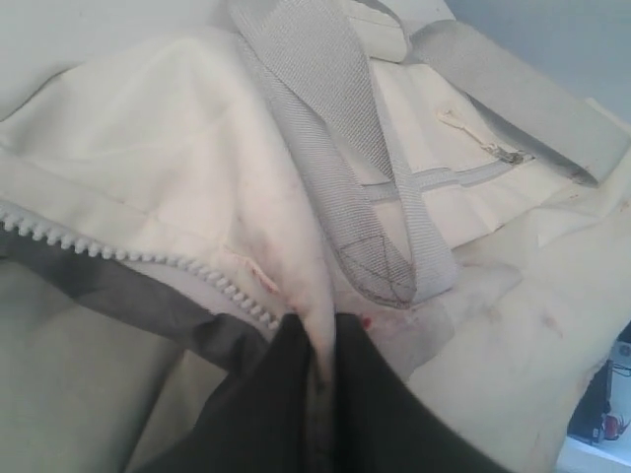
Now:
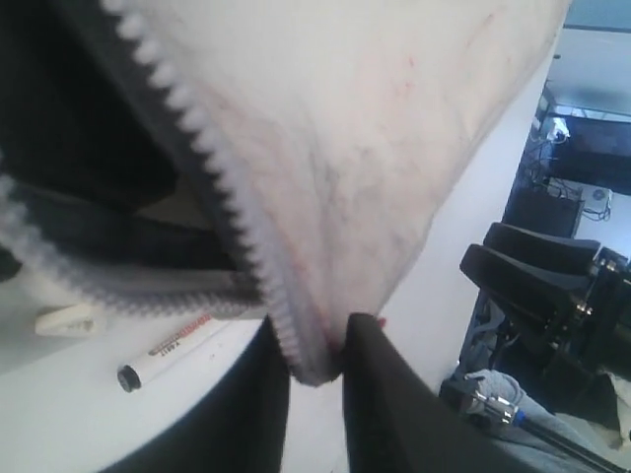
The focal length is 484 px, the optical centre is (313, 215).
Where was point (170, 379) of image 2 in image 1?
out of view
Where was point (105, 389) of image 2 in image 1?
out of view
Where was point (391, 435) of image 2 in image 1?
on the gripper
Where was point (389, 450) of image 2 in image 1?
on the gripper
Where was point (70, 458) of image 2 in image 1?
out of view
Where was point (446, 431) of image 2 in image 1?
on the gripper
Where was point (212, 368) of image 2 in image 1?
out of view
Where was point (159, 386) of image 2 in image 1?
out of view
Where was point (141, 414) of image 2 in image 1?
out of view
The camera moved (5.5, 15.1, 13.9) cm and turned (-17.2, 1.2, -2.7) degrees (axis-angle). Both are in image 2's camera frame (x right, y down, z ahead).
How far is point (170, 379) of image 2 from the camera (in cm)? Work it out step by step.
Match in image 1: out of view, so can't triangulate
Depth: about 28.3 cm
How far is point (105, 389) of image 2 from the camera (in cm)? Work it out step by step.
Match in image 1: out of view, so can't triangulate
Depth: about 24.8 cm
